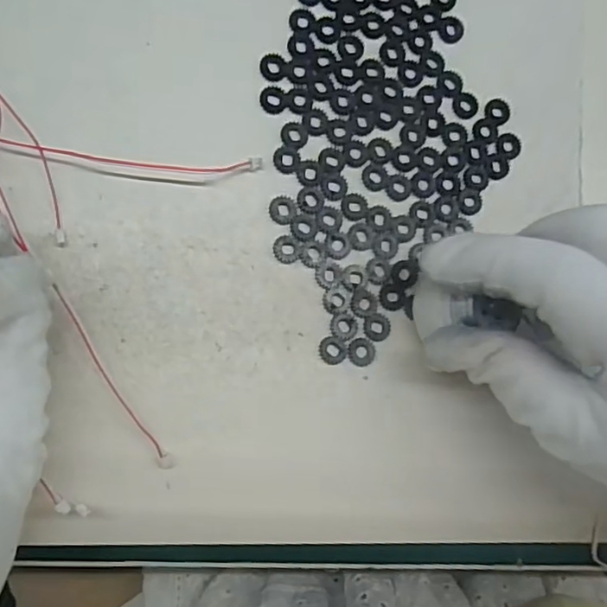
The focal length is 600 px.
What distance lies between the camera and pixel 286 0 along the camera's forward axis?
0.791ft

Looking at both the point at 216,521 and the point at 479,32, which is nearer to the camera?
the point at 216,521

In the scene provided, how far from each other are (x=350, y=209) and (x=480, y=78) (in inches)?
3.09

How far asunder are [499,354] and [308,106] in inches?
4.63

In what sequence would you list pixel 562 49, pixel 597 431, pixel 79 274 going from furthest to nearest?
pixel 562 49 → pixel 79 274 → pixel 597 431

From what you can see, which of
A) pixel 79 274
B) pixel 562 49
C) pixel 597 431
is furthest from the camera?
pixel 562 49

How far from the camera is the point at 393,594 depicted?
0.990 feet

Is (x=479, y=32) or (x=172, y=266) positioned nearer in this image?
(x=172, y=266)

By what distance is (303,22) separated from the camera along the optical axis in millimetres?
242

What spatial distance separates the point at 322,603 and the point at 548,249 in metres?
0.229

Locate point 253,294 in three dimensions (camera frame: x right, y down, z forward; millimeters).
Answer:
(-19, -3, 224)

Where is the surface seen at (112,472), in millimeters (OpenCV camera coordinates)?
(-66, 58, 199)

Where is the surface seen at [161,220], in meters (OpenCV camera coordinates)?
(-0.053, -0.030, 0.220)

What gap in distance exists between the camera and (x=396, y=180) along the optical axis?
0.795 feet

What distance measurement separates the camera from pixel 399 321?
23.6 centimetres

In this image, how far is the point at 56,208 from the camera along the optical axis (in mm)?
211

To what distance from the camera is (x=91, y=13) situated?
0.223 meters

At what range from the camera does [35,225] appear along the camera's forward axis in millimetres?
208

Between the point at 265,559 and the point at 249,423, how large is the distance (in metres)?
0.053

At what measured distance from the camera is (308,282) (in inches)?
9.05

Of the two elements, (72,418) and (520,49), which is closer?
(72,418)

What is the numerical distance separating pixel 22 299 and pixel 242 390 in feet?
0.270

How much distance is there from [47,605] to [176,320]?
0.311 metres
